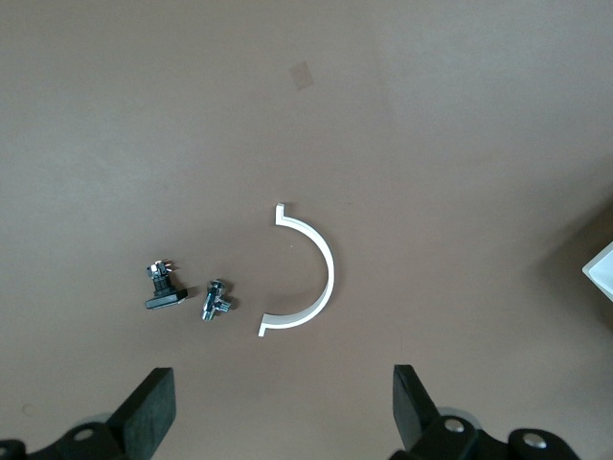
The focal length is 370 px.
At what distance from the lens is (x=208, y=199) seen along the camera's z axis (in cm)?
50.8

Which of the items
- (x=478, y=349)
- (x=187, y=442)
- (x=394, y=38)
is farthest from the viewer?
(x=187, y=442)

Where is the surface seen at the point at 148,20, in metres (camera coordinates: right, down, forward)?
(-0.198, -0.264, 0.454)

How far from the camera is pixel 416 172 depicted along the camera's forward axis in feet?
1.594

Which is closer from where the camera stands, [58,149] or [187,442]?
[58,149]

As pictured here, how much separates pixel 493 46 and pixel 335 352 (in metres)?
0.458

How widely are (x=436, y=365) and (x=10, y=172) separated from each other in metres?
0.671

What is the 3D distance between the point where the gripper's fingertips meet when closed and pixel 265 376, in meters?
0.444

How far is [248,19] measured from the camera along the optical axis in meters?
0.448

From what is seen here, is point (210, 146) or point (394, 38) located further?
point (210, 146)

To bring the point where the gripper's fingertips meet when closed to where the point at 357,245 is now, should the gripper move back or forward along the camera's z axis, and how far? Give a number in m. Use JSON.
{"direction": "forward", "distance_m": 0.351}

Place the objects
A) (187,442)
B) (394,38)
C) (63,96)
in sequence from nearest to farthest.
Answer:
(394,38) < (63,96) < (187,442)

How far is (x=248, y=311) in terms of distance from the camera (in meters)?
0.548

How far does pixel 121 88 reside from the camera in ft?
1.562

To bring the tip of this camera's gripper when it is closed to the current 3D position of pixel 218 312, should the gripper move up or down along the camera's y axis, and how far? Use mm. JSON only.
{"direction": "down", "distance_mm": 55}

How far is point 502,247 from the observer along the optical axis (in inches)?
19.91

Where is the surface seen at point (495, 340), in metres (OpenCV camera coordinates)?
(0.273, 0.156, 0.541)

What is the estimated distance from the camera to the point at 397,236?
1.669ft

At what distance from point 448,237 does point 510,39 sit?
9.88 inches

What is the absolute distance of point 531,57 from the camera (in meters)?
0.445

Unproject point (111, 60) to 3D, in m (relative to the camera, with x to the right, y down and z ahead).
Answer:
(-0.252, -0.220, 0.468)

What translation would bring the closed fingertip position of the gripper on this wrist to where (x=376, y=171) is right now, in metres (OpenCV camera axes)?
(0.099, -0.145, 0.324)

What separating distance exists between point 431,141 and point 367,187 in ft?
0.327

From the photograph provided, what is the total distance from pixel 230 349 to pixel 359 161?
13.33 inches

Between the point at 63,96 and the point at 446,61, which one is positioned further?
the point at 63,96

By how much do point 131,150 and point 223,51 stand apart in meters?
0.179

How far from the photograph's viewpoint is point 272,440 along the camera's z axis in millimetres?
607
